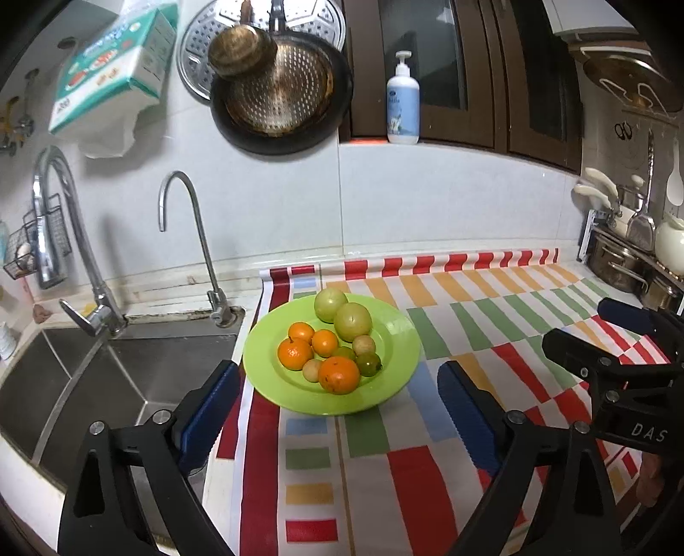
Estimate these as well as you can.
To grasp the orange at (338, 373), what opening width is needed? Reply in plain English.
The orange at (338, 373): about 4.2 centimeters.
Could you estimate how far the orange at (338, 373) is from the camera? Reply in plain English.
It's roughly 24.9 centimeters from the lens.
